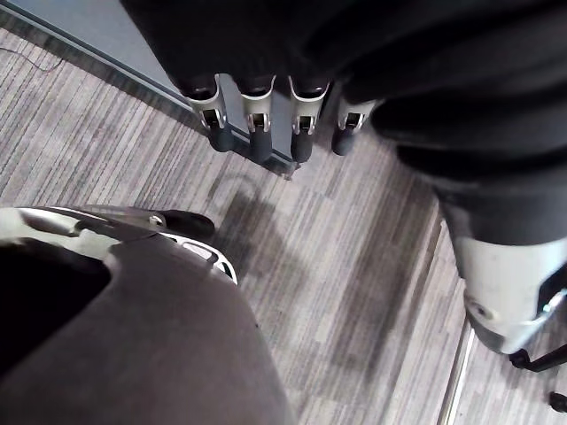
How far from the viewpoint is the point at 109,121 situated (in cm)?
52.5

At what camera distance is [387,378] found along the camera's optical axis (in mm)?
747

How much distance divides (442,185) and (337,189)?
2.057ft

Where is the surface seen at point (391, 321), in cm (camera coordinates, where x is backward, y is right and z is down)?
(-75.4, 28.0, 28.2)

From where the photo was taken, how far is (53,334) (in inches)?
3.74

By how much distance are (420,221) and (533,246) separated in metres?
0.786

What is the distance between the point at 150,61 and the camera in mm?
445

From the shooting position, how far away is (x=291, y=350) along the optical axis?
0.648 metres

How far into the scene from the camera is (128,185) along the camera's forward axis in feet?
1.758

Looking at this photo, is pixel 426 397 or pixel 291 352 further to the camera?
pixel 426 397

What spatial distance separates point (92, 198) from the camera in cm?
51.9

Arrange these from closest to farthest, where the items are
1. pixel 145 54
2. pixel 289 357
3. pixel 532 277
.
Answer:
pixel 532 277
pixel 145 54
pixel 289 357

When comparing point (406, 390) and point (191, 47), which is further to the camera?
point (406, 390)

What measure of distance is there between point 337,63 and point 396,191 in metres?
0.758

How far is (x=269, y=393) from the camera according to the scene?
0.150 meters

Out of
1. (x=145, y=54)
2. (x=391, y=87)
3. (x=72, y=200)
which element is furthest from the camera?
(x=72, y=200)

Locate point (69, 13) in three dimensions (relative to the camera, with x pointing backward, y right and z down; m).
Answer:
(-0.394, -0.332, -0.312)

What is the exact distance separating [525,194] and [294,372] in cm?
69.4

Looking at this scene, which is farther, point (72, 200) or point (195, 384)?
point (72, 200)

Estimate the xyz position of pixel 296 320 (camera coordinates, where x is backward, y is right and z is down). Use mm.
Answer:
(-654, 12, 240)

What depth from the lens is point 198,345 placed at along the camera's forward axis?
12.6cm

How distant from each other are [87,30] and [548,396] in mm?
1652

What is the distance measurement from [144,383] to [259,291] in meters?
0.542
